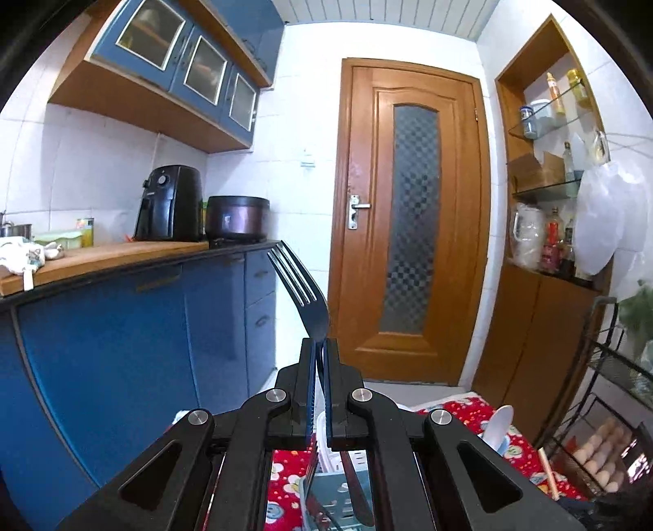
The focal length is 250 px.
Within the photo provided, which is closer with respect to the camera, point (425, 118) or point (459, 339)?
point (425, 118)

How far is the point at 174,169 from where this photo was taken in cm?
71.0

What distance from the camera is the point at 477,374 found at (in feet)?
3.793

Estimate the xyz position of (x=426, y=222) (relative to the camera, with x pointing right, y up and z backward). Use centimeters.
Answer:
(55.3, 30.1, -122.5)

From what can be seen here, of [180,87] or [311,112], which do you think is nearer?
[180,87]

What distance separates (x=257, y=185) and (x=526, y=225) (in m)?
1.424

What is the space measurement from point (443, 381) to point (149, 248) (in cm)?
159.7

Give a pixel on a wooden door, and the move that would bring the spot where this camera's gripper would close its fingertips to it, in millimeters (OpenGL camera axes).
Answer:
[412,221], offset (477, 342, -1105)

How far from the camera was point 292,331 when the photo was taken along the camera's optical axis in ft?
4.732

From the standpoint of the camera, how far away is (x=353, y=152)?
3.957 feet

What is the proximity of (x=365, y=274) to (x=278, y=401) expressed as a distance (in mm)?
1272

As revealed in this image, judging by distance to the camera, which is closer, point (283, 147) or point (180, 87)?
point (180, 87)

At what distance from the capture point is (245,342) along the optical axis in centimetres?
103.3

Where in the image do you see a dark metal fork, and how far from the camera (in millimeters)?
[300, 282], 126 millimeters

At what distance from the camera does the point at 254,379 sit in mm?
1164

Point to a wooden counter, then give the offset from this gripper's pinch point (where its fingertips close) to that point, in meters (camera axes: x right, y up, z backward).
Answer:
[123,253], offset (-0.397, 0.087, -0.257)

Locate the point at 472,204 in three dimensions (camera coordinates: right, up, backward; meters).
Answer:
(0.820, 0.410, -1.149)

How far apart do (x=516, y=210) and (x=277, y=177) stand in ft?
4.153

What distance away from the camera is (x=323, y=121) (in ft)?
3.935

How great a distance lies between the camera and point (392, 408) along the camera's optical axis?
7.0 centimetres
